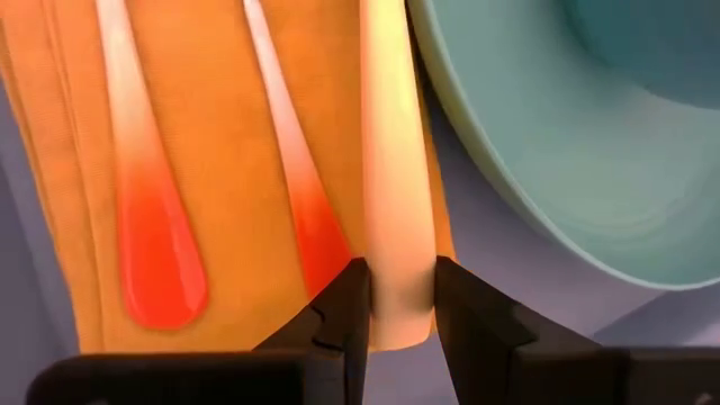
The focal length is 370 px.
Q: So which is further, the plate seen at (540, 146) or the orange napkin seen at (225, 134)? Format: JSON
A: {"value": "plate"}
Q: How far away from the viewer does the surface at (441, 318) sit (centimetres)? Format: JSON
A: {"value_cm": 9.4}
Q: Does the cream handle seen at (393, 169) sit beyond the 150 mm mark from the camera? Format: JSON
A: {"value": false}
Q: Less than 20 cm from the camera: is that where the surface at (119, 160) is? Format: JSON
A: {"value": true}
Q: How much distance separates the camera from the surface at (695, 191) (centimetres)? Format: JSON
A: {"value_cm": 18.3}
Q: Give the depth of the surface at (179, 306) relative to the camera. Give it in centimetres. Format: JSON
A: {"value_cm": 10.4}
